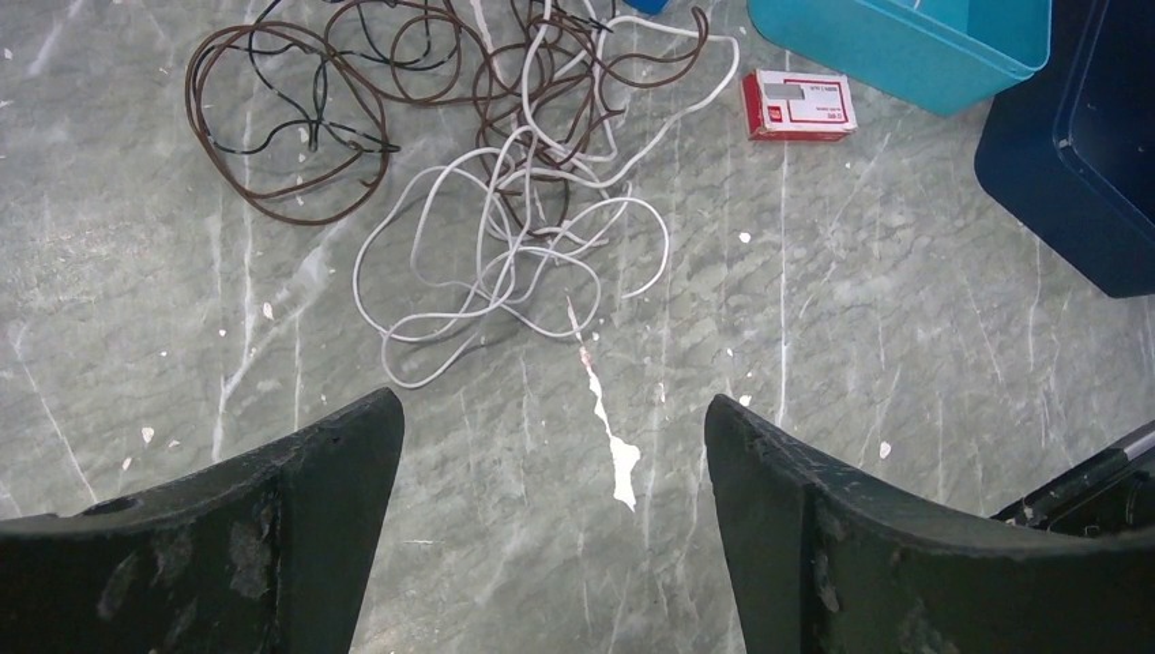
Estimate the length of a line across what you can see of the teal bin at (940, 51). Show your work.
True size ~ 14.7 cm
Edge pixels: (807, 57), (1048, 57)
Apparent size = 1048 - 807 = 241 px
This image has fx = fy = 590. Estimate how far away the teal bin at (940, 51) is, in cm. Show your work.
Depth = focal length * true size / apparent size = 590 * 14.7 / 241 = 36.0 cm
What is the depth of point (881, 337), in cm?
37.2
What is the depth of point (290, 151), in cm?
26.6
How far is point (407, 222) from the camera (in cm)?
28.1
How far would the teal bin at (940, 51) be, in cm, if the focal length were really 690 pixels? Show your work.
Depth = focal length * true size / apparent size = 690 * 14.7 / 241 = 42.1 cm
